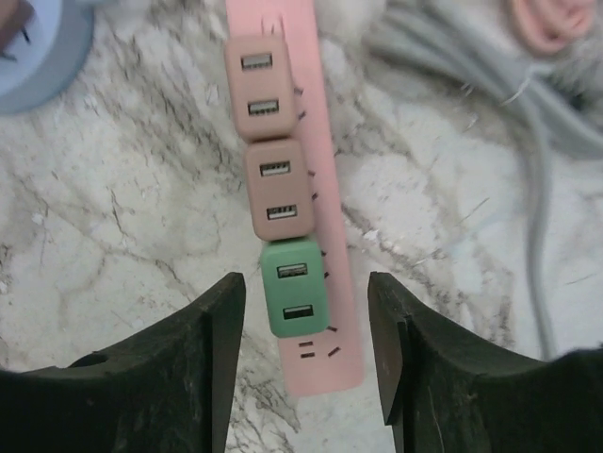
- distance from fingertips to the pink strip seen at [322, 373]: 9.5 cm
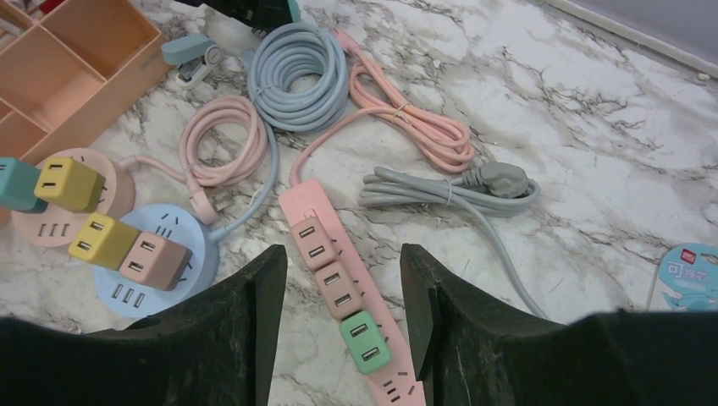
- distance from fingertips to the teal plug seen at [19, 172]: 35.8 cm
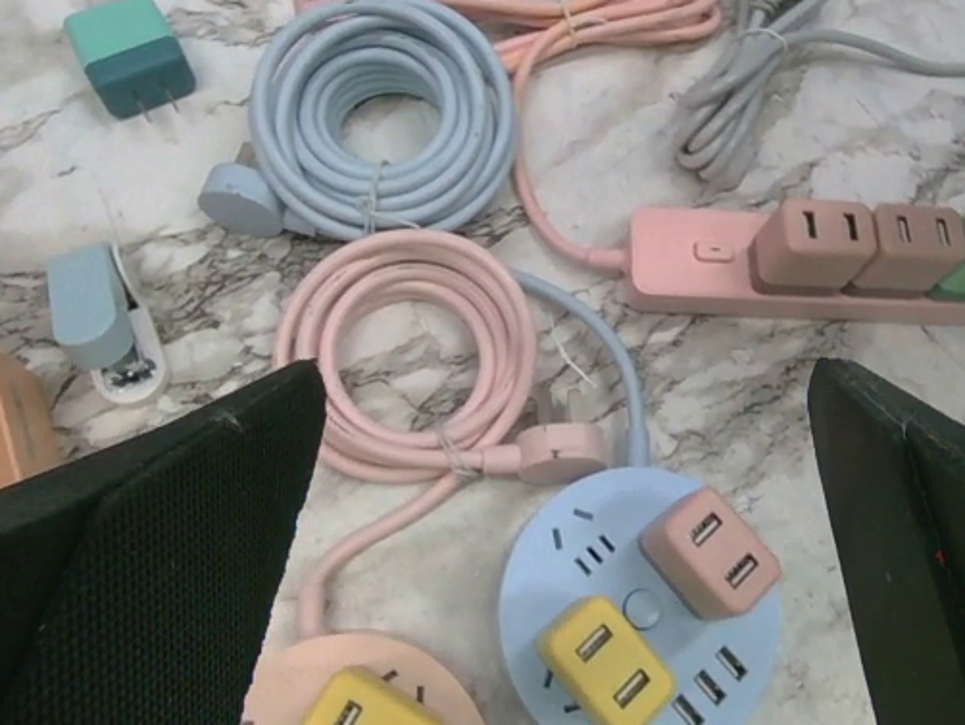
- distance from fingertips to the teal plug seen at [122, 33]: 33.6 cm
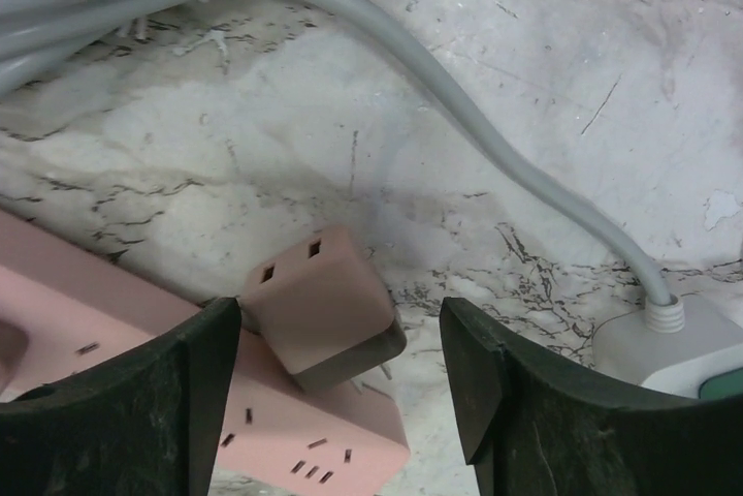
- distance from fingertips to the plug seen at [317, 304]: 1.2 cm
